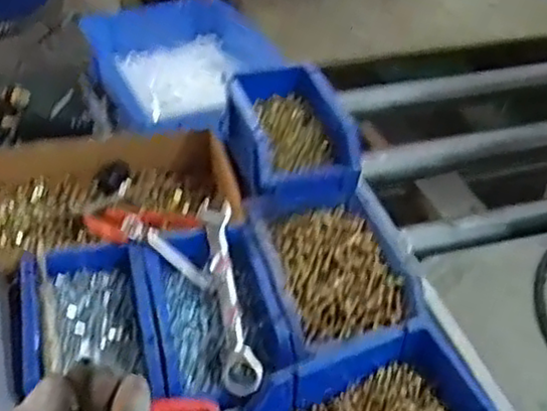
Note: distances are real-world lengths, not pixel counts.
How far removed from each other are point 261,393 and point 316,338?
3.11 inches

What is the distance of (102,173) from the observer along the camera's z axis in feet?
2.537

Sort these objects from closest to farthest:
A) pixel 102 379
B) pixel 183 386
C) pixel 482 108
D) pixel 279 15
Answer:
pixel 102 379, pixel 183 386, pixel 279 15, pixel 482 108

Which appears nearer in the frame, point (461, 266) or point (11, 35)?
point (461, 266)

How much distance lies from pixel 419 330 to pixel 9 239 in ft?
1.353

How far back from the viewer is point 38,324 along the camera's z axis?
567 mm

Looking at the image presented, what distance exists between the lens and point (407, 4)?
4.386ft

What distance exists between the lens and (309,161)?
707 mm

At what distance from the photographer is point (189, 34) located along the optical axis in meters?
1.038

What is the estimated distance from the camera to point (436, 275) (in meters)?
0.762

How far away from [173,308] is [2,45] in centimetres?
91.1

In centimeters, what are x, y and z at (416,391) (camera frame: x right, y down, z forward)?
(11.2, 14.5, 55.4)

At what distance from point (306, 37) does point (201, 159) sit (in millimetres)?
476

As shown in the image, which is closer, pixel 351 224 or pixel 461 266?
pixel 351 224

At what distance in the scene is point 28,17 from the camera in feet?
4.382

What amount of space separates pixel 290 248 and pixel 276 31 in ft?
2.110

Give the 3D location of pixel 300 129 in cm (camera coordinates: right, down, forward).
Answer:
(2.8, -7.9, 73.4)

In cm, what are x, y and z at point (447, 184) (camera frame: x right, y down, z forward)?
(32.5, -3.9, 131.6)

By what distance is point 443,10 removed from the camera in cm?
136.1

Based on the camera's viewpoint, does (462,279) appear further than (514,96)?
No

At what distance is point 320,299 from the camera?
1.983ft

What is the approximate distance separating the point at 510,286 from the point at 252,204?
0.287 meters

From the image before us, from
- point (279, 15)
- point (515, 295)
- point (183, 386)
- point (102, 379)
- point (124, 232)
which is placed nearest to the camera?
point (102, 379)
